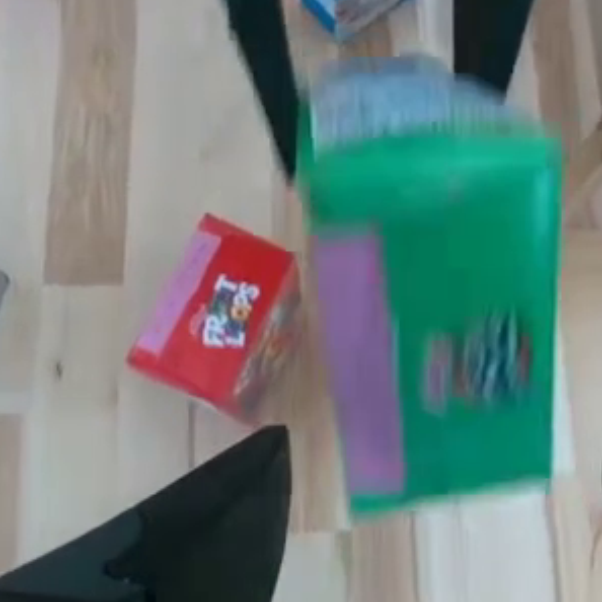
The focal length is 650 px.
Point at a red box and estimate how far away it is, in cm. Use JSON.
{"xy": [213, 343], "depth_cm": 26.3}
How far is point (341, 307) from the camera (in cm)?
10.5
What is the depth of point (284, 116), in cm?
14.4
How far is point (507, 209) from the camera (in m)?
0.099
